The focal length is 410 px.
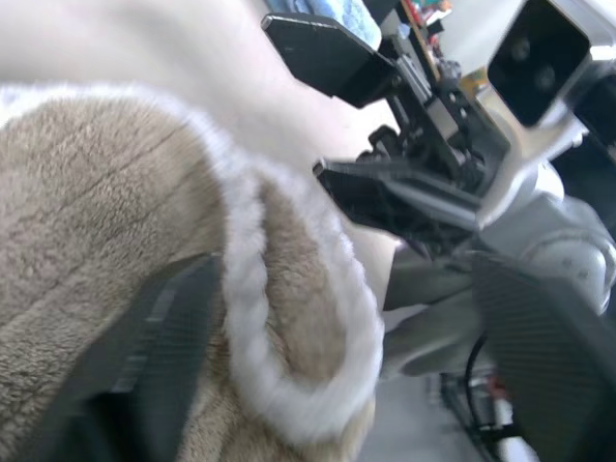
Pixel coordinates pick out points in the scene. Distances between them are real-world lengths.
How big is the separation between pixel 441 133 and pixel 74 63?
0.492ft

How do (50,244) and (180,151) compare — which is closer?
(50,244)

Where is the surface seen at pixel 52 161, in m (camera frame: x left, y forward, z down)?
(0.060, 0.095, -0.017)

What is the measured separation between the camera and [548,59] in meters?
0.15

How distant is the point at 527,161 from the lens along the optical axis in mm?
176

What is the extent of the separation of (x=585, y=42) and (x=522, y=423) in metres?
0.13

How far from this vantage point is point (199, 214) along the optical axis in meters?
0.12

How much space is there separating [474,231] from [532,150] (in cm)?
5.8

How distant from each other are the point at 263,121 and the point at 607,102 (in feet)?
0.62

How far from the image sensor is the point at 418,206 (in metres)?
0.13

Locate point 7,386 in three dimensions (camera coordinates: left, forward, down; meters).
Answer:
(0.054, 0.073, 0.028)

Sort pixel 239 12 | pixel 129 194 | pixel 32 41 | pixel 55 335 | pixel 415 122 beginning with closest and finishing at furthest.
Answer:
1. pixel 55 335
2. pixel 129 194
3. pixel 32 41
4. pixel 415 122
5. pixel 239 12

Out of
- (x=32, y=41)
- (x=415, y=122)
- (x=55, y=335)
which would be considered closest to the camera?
(x=55, y=335)

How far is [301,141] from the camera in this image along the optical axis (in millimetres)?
312

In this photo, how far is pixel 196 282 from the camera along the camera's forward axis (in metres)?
0.09

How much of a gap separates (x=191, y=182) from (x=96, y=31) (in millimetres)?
111

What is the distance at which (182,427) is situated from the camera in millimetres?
78

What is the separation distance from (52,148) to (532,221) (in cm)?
22.0

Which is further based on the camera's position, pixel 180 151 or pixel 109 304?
pixel 180 151

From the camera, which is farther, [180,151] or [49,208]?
[180,151]

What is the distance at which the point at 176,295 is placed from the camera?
75 millimetres

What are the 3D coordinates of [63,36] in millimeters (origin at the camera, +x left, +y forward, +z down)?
(97, 159, -77)

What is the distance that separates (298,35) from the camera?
6.60 inches
